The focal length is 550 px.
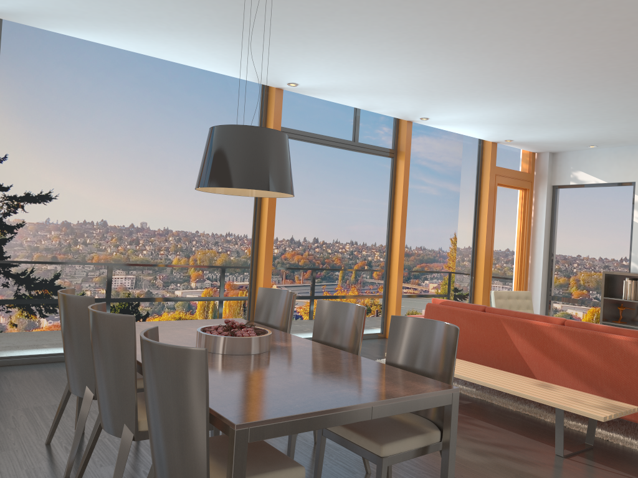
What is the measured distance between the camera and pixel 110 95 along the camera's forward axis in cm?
567

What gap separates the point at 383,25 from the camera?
4.52 metres

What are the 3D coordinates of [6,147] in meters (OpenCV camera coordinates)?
(-2.90, -0.80, 5.13)

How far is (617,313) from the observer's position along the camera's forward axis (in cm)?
848

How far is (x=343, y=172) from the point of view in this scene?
24.6ft

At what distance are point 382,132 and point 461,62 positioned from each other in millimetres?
2648

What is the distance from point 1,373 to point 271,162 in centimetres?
360

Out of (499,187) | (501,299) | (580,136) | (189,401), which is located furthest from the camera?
(499,187)

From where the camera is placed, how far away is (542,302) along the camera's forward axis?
381 inches

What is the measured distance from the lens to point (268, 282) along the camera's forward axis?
21.7ft

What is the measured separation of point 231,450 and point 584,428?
11.3ft

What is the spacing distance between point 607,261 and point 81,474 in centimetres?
853

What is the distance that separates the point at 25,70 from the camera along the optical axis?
5209 millimetres

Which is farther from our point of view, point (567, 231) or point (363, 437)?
point (567, 231)

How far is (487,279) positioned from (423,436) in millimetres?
6920

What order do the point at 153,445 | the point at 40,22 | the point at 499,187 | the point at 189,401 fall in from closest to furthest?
the point at 189,401 → the point at 153,445 → the point at 40,22 → the point at 499,187

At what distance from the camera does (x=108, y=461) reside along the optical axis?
3.20 m

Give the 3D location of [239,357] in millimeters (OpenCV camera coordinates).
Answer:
(-420, 653, 2922)

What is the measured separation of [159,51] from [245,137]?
124 inches

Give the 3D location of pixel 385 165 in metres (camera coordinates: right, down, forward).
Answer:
(0.96, -0.99, 7.96)

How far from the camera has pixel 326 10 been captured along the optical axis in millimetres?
4306

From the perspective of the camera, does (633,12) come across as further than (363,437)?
Yes

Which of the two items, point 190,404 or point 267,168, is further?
point 267,168
